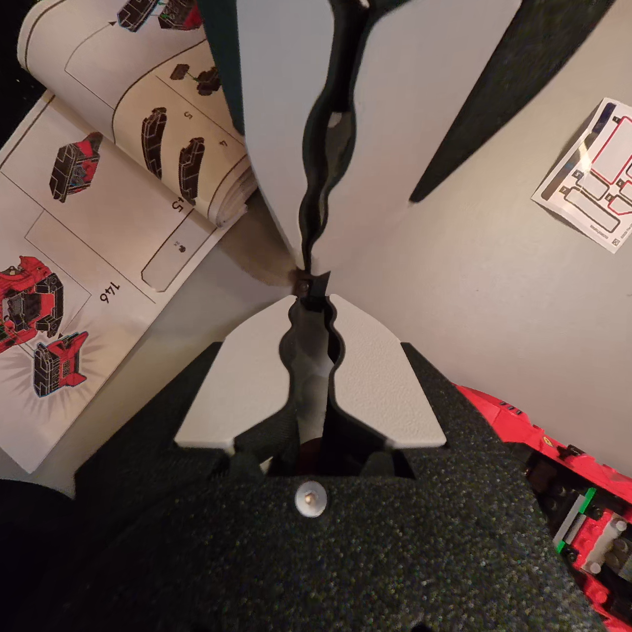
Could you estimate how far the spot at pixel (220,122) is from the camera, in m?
0.125 m
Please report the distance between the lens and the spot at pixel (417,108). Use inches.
2.6 in
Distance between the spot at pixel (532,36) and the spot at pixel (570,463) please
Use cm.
14.6 cm
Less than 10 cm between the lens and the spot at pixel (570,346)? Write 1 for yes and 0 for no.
0
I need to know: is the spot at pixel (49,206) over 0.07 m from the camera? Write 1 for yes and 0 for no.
1
